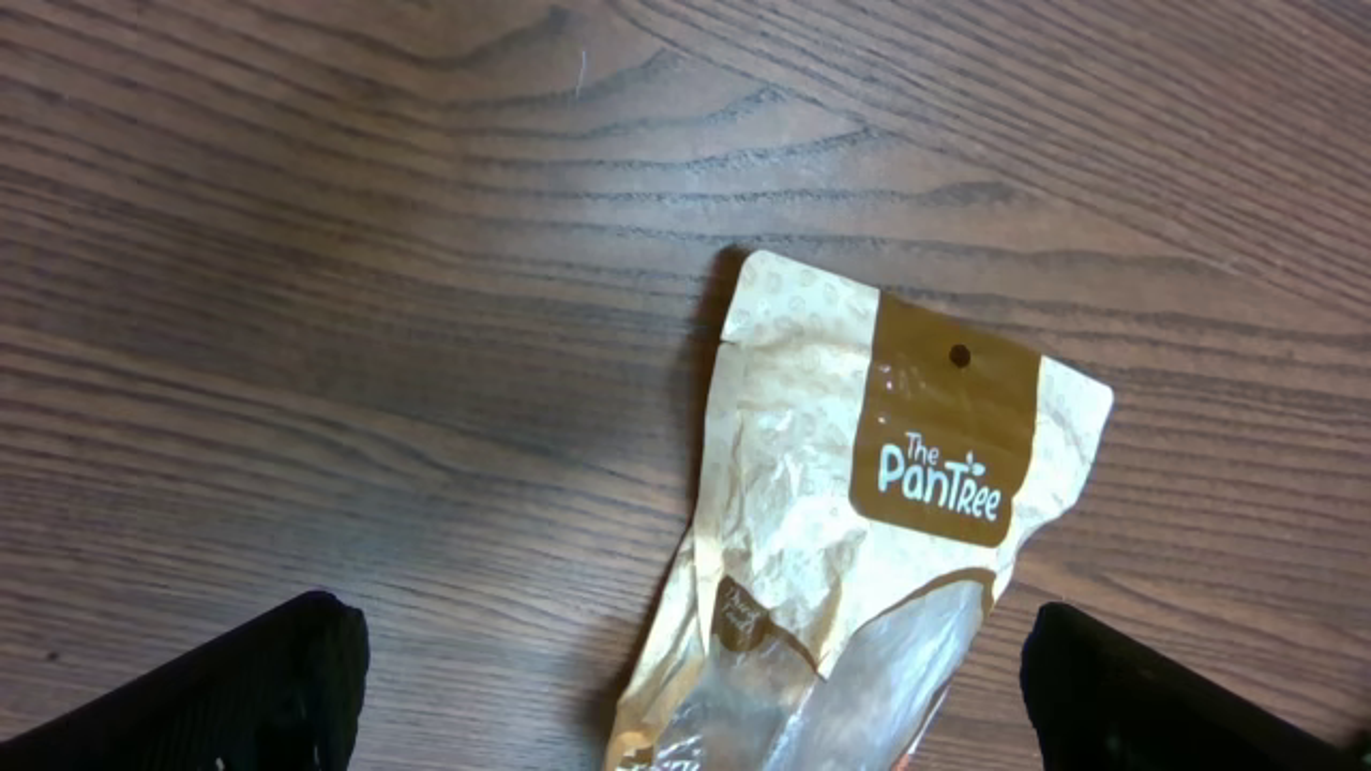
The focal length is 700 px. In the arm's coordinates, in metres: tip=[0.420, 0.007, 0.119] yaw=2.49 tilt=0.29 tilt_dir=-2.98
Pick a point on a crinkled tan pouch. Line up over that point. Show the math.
Crinkled tan pouch: at (902, 435)
Spot straight below the gripper: (604, 395)
Gap right in the picture ~ 0.084 m
Gap up in the picture ~ -0.006 m
Picture right, in the arm's axes = (cos(yaw), sin(yaw)) = (cos(2.49), sin(2.49)) = (-0.795, 0.606)
Picture up, in the arm's axes = (-sin(yaw), cos(yaw)) = (-0.606, -0.795)
Move = gap right * picture right + gap up * picture up = 0.084 * (-0.795, 0.606) + (-0.006) * (-0.606, -0.795) = (-0.063, 0.056) m
Goal = tip + move = (0.420, 0.007) + (-0.063, 0.056) = (0.357, 0.063) m
Distance to move = sqrt((-0.063)**2 + 0.056**2) = 0.084 m
Already lined up (within 0.02 m)? 0.084 >= 0.02, so no
